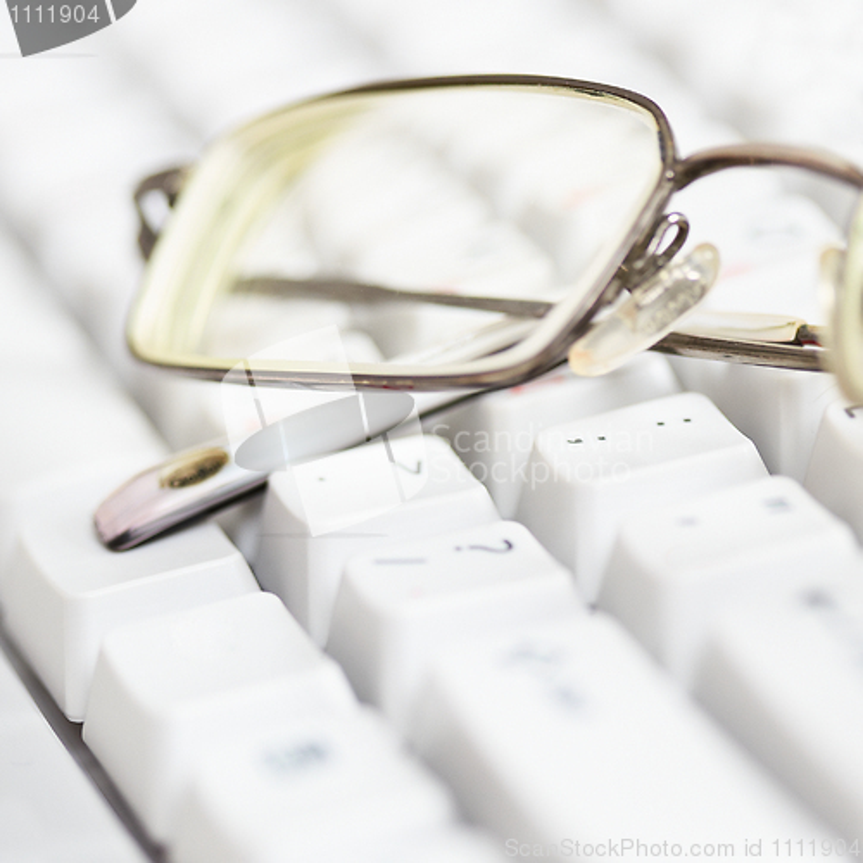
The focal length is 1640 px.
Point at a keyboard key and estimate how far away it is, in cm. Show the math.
Location: (589, 746)
Endpoints: (423, 691), (820, 832)
Span in the image = √((820 - 423)² + (832 - 691)²) = 421 px
True span ≈ 2.5 cm
Depth = focal length · true span / span in the image = 1640 · 2.5 / 421 = 9.7 cm
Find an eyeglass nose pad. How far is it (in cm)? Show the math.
Location: (646, 313)
Endpoints: (575, 371), (718, 254)
Span in the image = √((718 - 575)² + (371 - 254)²) = 185 px
True span ≈ 1.3 cm
Depth = focal length · true span / span in the image = 1640 · 1.3 / 185 = 11.5 cm
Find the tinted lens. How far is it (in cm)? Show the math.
Location: (397, 225)
Endpoints: (149, 287), (661, 163)
Span in the image = √((661 - 149)² + (287 - 163)²) = 527 px
True span ≈ 4.7 cm
Depth = focal length · true span / span in the image = 1640 · 4.7 / 527 = 14.6 cm
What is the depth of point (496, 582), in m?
0.108
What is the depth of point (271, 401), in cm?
12.7
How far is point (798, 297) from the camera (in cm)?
12.9
